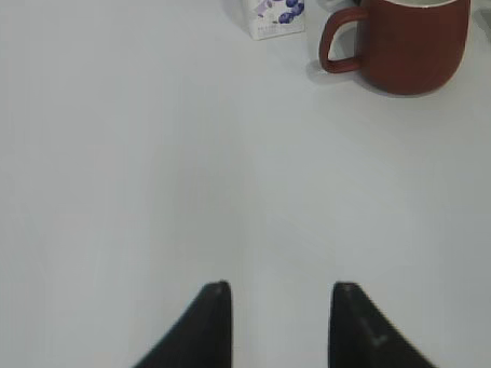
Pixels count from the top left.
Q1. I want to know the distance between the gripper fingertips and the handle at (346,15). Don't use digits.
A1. thirty-four centimetres

